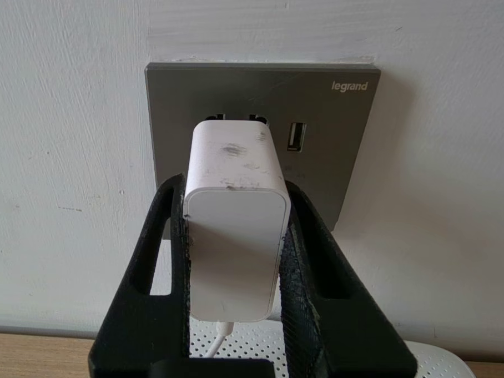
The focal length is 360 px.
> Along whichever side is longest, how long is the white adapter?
about 7.2 cm
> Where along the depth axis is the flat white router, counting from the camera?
about 19.7 cm
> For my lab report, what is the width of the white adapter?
about 3.0 cm
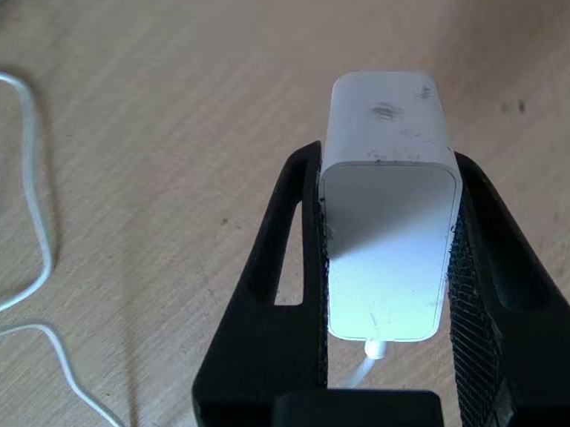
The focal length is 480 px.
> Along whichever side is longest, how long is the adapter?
about 7.1 cm
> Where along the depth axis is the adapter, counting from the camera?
about 10.2 cm
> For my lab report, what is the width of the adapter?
about 2.9 cm
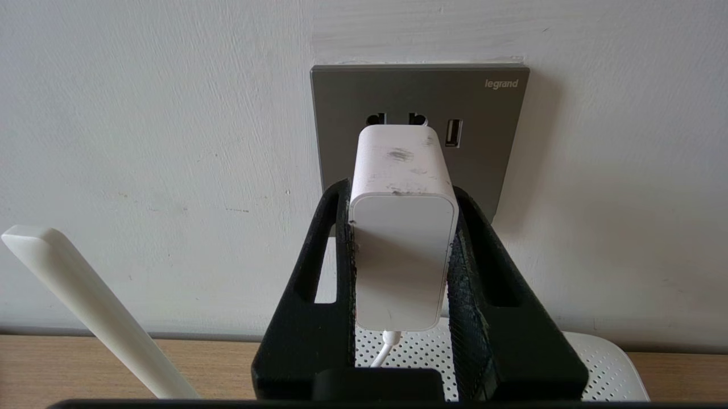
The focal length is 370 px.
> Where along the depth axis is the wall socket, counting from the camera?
about 15.2 cm
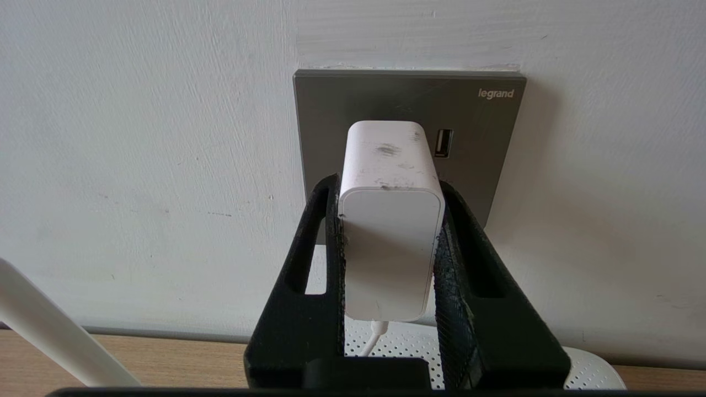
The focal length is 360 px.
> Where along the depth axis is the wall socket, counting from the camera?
about 13.9 cm
